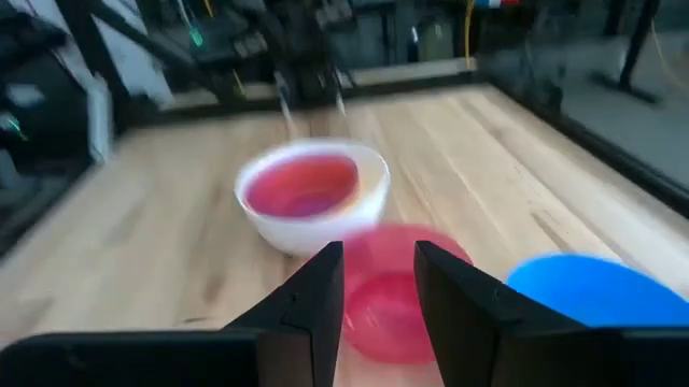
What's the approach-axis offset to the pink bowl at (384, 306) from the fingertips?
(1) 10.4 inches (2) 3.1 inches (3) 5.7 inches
(3)
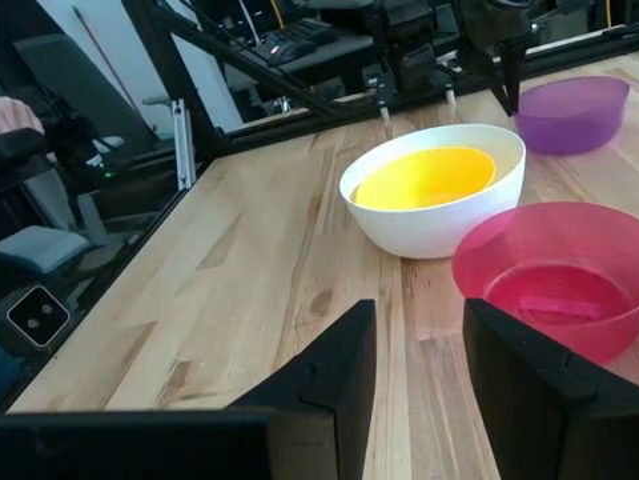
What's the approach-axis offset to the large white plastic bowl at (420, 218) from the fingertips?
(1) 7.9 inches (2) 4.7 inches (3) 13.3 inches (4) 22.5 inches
(1)
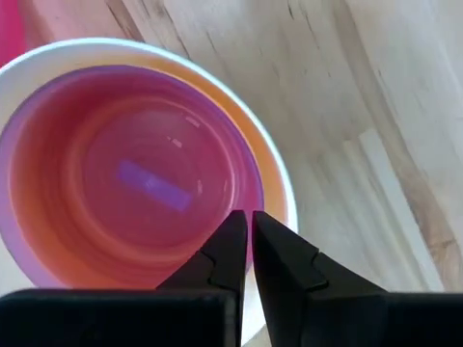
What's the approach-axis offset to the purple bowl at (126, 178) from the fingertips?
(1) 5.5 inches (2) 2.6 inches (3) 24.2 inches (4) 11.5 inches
(2)
